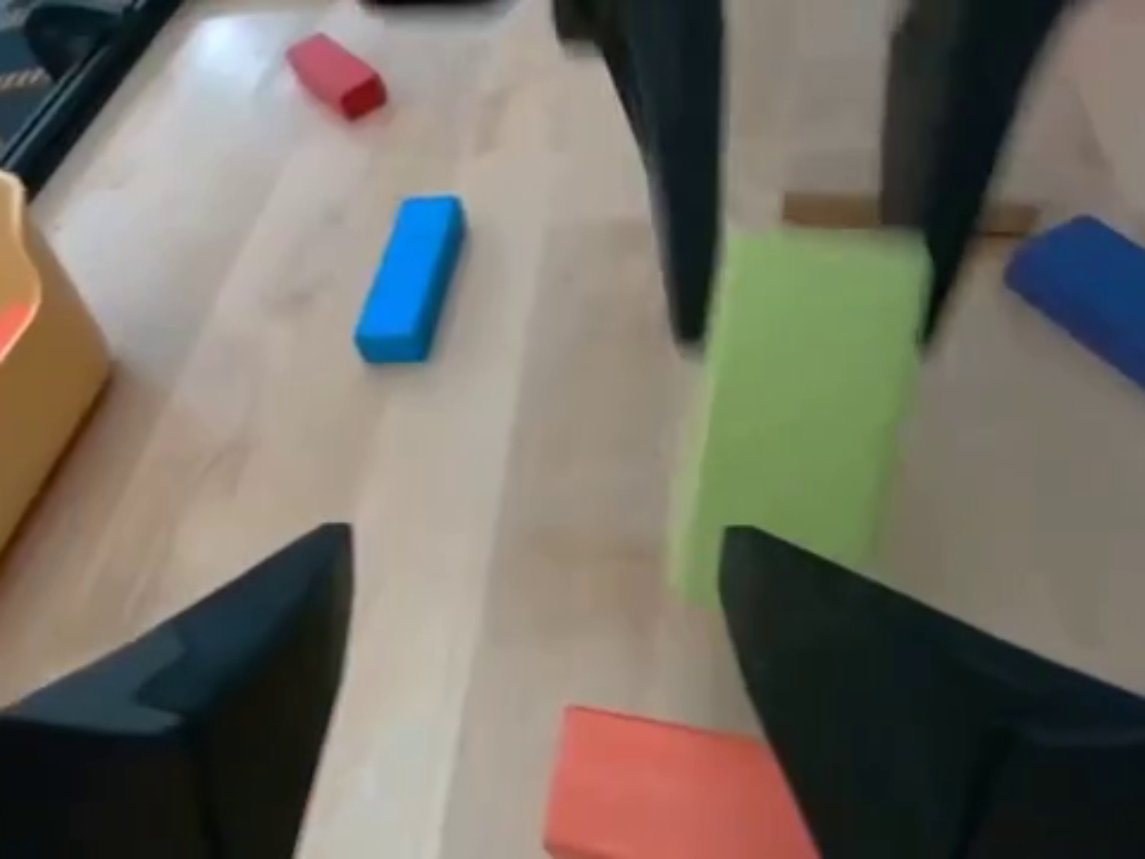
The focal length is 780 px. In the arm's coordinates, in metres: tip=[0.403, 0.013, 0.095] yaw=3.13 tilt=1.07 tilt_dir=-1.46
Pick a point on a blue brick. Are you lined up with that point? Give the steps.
Blue brick: pixel (404, 301)
Spot straight below the gripper: (592, 740)
Gap right in the image ≈ -0.051 m
Gap up in the image ≈ 0.161 m
Image right, in the arm's axes = (cos(yaw), sin(yaw)) = (cos(3.13), sin(3.13)) = (-1.000, 0.012)
Image up, in the arm's axes = (-sin(yaw), cos(yaw)) = (-0.012, -1.000)
Move = gap right × image right + gap up × image up = -0.051 × (-1.000, 0.012) + 0.161 × (-0.012, -1.000) = (0.049, -0.162) m
Target = tip + move = (0.403, 0.013) + (0.049, -0.162) = (0.452, -0.149) m
Distance to move = √(0.049² + (-0.162)²) = 0.169 m
Lined up (within 0.02 m)? 0.169 ≥ 0.02, so no
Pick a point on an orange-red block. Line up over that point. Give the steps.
Orange-red block: pixel (669, 790)
Spot straight below the gripper: (592, 740)
Gap right in the image ≈ 0.014 m
Gap up in the image ≈ -0.011 m
Image right, in the arm's axes = (cos(yaw), sin(yaw)) = (cos(3.13), sin(3.13)) = (-1.000, 0.012)
Image up, in the arm's axes = (-sin(yaw), cos(yaw)) = (-0.012, -1.000)
Move = gap right × image right + gap up × image up = 0.014 × (-1.000, 0.012) + (-0.011) × (-0.012, -1.000) = (-0.014, 0.011) m
Target = tip + move = (0.403, 0.013) + (-0.014, 0.011) = (0.389, 0.024) m
Distance to move = √((-0.014)² + 0.011²) = 0.018 m
Lined up before the move (within 0.02 m)? 0.018 < 0.02, so yes
